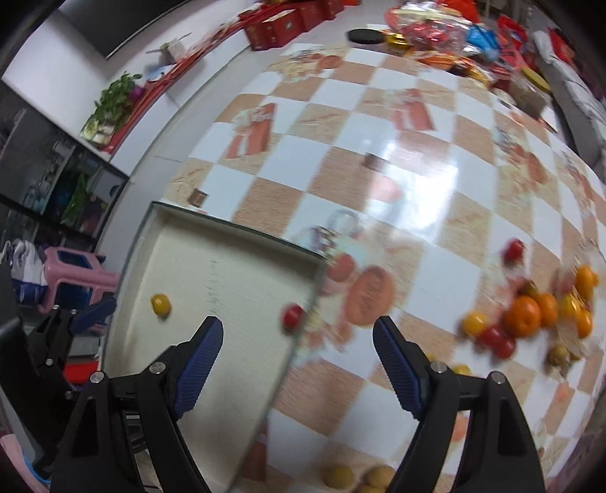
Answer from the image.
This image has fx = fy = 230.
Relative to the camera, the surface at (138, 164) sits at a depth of 112.3 cm.
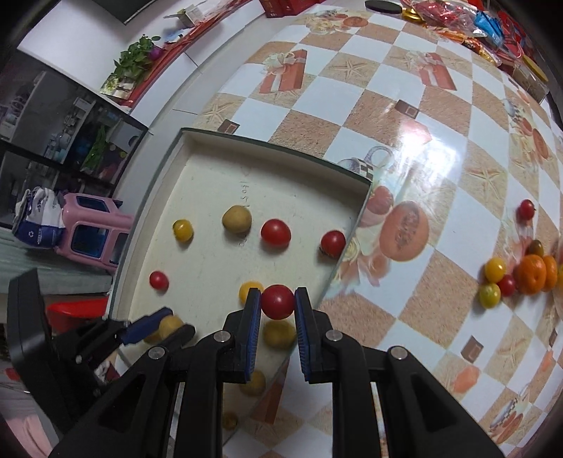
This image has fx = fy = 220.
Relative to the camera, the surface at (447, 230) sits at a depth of 14.2 cm.
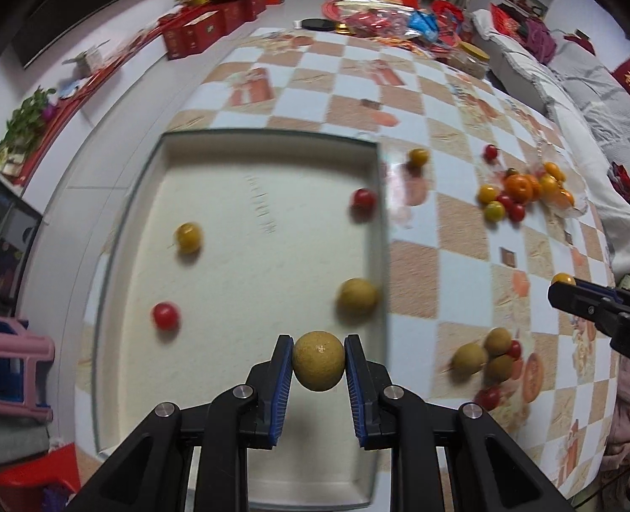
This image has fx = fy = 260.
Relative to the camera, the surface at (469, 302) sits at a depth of 20.2 cm.
